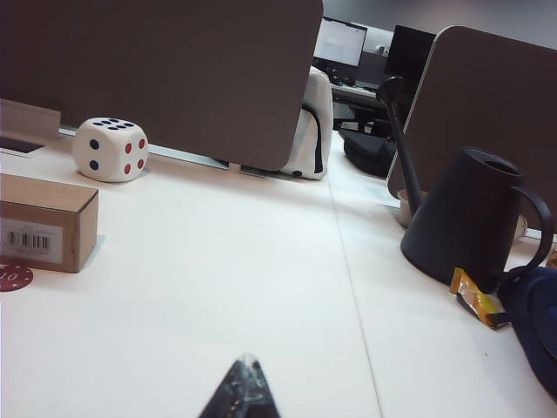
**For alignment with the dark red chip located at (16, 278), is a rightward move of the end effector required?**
nope

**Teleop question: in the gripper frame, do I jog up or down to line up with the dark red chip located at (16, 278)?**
In the gripper frame, the vertical direction toward the dark red chip located at (16, 278) is down.

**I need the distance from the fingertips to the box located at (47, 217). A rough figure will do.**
The separation between the fingertips and the box located at (47, 217) measures 35 cm.

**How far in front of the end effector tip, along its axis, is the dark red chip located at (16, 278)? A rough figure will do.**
In the pointing direction, the distance still to close between the jaws and the dark red chip located at (16, 278) is 21 cm.

